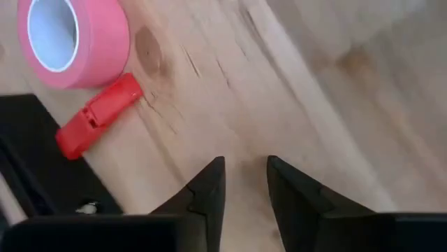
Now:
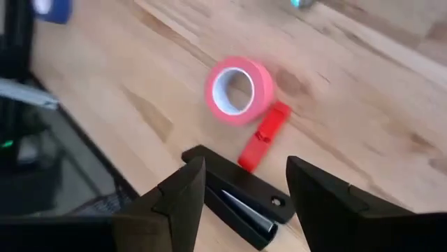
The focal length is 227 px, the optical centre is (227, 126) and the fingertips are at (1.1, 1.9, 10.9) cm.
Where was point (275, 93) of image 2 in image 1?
[129, 61]
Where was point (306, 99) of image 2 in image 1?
[163, 85]
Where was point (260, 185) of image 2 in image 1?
[73, 179]
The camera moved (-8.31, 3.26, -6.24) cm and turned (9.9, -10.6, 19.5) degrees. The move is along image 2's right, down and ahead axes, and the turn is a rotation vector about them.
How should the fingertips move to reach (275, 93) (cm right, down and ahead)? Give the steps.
Same point in image 1: (129, 61)
Lens distortion: small
Corrected for the turn = (129, 61) rotated by (-9.9, 10.6, -19.5) degrees = (168, 130)
Parallax in x = 168 - 275 = -107 px
Pixels from centre = 168 - 227 = -59 px
Depth = (focal length * move right - pixels from centre * move ahead) / parallax = (227 * (-8.31) - (-59) * (-6.24)) / (-107) = (-1886.37 - 368.16) / (-107) = -2254.53 / (-107) = 21.1 cm
Right of the camera = (x - centre x) * depth / focal length = (275 - 227) * 21.1 / 227 = 4.5 cm
Down from the camera = (y - centre y) * depth / focal length = (93 - 126) * 21.1 / 227 = -3.1 cm
Offset = (right, down, depth) - fingertips = (4.5, -3.1, 21.1) - (1.1, 1.9, 10.9) = (3.4, -5.0, 10.2) cm
Between the fingers? no
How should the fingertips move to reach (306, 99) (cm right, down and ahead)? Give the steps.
Same point in image 1: (163, 85)
Lens distortion: small
Corrected for the turn = (163, 85) rotated by (-9.9, 10.6, -19.5) degrees = (203, 140)
Parallax in x = 203 - 306 = -103 px
Pixels from centre = 203 - 227 = -24 px
Depth = (focal length * move right - pixels from centre * move ahead) / parallax = (227 * (-8.31) - (-24) * (-6.24)) / (-103) = (-1886.37 - 149.76) / (-103) = -2036.13 / (-103) = 19.8 cm
Right of the camera = (x - centre x) * depth / focal length = (306 - 227) * 19.8 / 227 = 6.9 cm
Down from the camera = (y - centre y) * depth / focal length = (99 - 126) * 19.8 / 227 = -2.4 cm
Offset = (right, down, depth) - fingertips = (6.9, -2.4, 19.8) - (1.1, 1.9, 10.9) = (5.8, -4.3, 8.9) cm
Between the fingers? no
